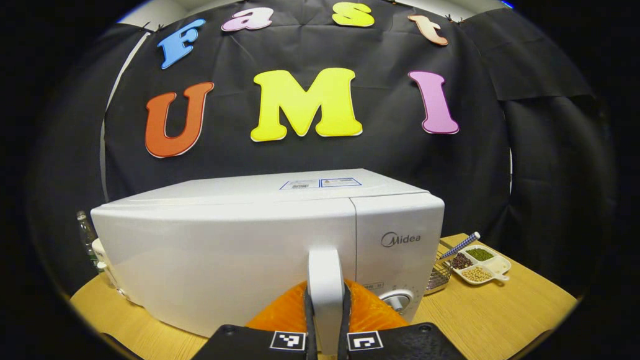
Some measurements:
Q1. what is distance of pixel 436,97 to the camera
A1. 58 centimetres

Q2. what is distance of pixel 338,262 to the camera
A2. 11 centimetres

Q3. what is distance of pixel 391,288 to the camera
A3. 13 centimetres

